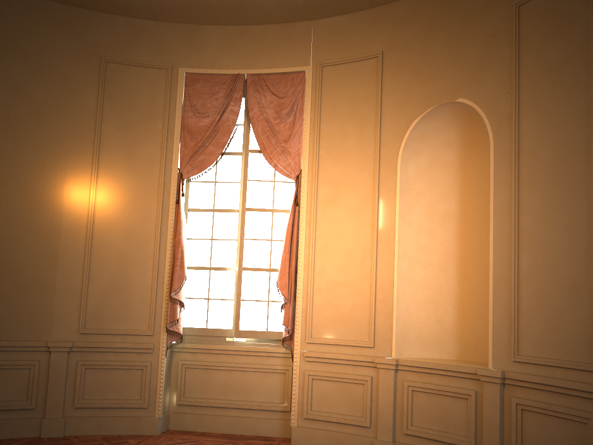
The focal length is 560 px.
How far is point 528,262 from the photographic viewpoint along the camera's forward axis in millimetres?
4063

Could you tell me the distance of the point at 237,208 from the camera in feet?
19.7

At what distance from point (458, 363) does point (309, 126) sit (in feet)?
8.90

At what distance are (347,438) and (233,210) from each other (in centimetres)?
258

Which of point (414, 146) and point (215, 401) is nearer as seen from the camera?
point (414, 146)

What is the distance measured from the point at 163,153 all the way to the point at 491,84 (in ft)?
10.8

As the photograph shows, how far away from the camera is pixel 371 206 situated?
5.27 meters

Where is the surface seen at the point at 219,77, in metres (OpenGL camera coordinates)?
(-0.81, 1.53, -6.06)

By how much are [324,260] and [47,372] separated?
2856 mm

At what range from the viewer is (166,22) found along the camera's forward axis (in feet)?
20.1

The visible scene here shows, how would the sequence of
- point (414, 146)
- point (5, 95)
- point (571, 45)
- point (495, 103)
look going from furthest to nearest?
1. point (5, 95)
2. point (414, 146)
3. point (495, 103)
4. point (571, 45)

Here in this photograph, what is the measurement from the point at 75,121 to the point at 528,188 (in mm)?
4354

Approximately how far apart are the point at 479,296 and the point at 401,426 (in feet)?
4.36

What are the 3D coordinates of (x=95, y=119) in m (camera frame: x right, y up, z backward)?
(-2.03, 1.04, -5.85)

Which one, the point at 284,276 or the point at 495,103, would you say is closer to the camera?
the point at 495,103

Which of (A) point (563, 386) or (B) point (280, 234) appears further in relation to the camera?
(B) point (280, 234)

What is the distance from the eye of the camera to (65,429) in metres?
5.35

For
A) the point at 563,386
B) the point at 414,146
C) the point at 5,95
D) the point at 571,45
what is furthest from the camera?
the point at 5,95

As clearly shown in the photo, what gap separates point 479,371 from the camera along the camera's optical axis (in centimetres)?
421

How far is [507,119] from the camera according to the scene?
441cm

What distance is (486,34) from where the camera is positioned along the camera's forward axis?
469 centimetres

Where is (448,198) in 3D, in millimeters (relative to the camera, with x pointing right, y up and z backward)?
(1426, 229, -5226)

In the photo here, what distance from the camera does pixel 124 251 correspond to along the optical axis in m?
5.74
